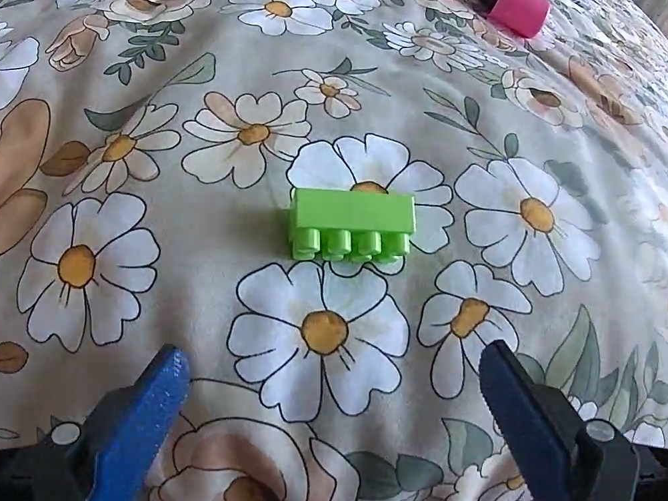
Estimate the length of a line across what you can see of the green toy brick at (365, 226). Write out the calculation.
Physical size ≈ 4.5 cm
Endpoints: (289, 223), (415, 228)
Size in pixels = √((415 - 289)² + (228 - 223)²) = 126 px
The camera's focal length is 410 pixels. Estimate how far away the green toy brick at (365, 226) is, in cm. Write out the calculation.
Depth = focal length × physical size / size in pixels = 410 × 4.5 / 126 = 14.6 cm
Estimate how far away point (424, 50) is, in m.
0.268
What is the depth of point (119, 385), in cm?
11.7
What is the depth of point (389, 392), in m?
0.135
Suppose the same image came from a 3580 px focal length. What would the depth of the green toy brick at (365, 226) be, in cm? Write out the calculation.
Depth = focal length × physical size / size in pixels = 3580 × 4.5 / 126 = 127.9 cm
